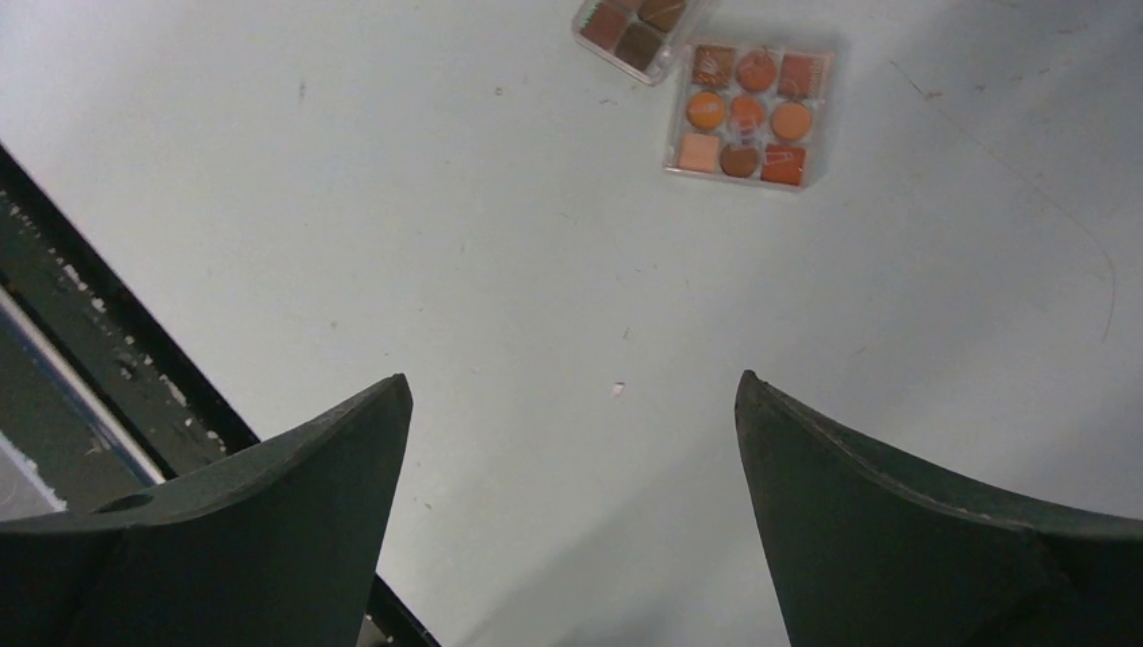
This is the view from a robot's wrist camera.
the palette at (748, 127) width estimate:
71 mm
